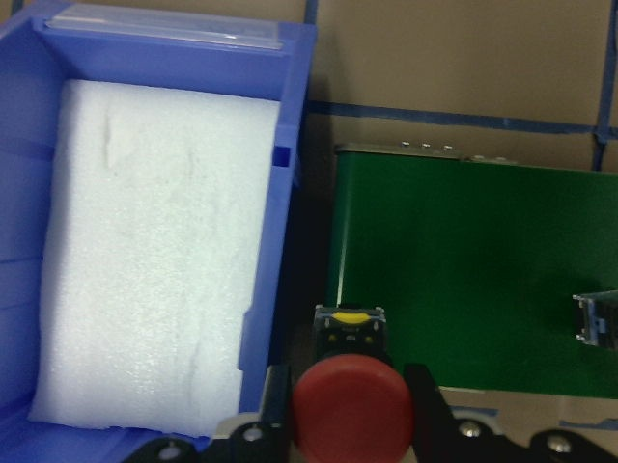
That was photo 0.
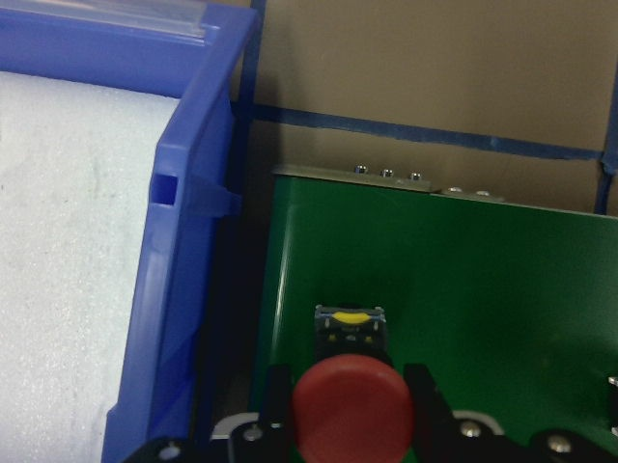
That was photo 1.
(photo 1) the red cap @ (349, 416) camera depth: 14.2 centimeters
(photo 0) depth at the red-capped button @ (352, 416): 14.2 centimeters
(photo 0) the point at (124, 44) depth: 30.2 centimeters
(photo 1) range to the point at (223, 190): 23.9 centimeters
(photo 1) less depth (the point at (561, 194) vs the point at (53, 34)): The point at (53, 34)
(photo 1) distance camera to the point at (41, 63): 25.3 centimeters
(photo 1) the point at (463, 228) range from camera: 22.0 centimeters
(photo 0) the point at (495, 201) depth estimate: 28.5 centimeters
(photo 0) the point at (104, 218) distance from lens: 32.6 centimeters
